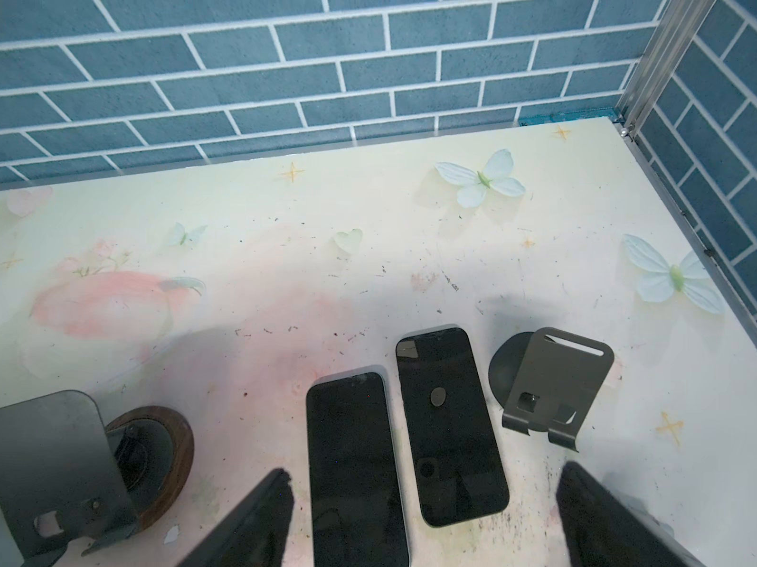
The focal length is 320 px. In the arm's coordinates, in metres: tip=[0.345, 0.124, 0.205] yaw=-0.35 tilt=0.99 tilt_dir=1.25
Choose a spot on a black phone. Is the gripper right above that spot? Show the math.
Black phone: pixel (461, 481)
Spot straight below the gripper: (426, 489)
Offset right in the image ≈ 0.028 m
Offset up in the image ≈ 0.005 m
Image right, in the arm's axes = (cos(yaw), sin(yaw)) = (cos(-0.35), sin(-0.35)) = (0.939, -0.343)
Image up, in the arm's axes = (-sin(yaw), cos(yaw)) = (0.343, 0.939)
Move = offset right * image right + offset up * image up = 0.028 * (0.939, -0.343) + 0.005 * (0.343, 0.939) = (0.028, -0.005) m
Goal = tip + move = (0.345, 0.124) + (0.028, -0.005) = (0.373, 0.119) m
Distance to move = sqrt(0.028^2 + (-0.005)^2) = 0.028 m
Lined up (within 0.02 m)? 0.028 >= 0.02, so no
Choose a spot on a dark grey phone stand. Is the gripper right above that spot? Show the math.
Dark grey phone stand: pixel (546, 378)
Spot straight below the gripper: (426, 489)
Offset right in the image ≈ 0.092 m
Offset up in the image ≈ 0.068 m
Image right, in the arm's axes = (cos(yaw), sin(yaw)) = (cos(-0.35), sin(-0.35)) = (0.939, -0.343)
Image up, in the arm's axes = (-sin(yaw), cos(yaw)) = (0.343, 0.939)
Move = offset right * image right + offset up * image up = 0.092 * (0.939, -0.343) + 0.068 * (0.343, 0.939) = (0.110, 0.032) m
Goal = tip + move = (0.345, 0.124) + (0.110, 0.032) = (0.455, 0.156) m
Distance to move = sqrt(0.110^2 + 0.032^2) = 0.115 m
Lined up (within 0.02 m)? 0.115 >= 0.02, so no
